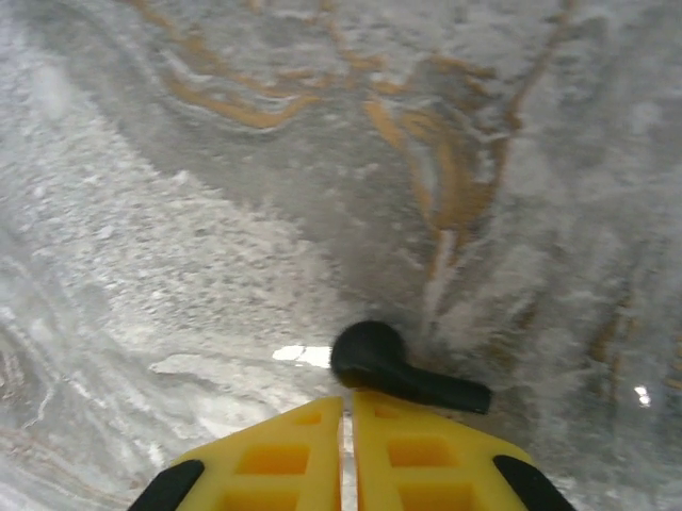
Operator: Which lies at the greater depth: the spot at (428,429) or the spot at (136,144)?
Robot: spot at (136,144)
Operator: distance from camera to the spot at (395,197)? (in centimetres) Just the number.
Robot: 7.8
Operator: Let me know the depth of the spot at (156,68). (in centimetres) Just the number.
Robot: 8.6
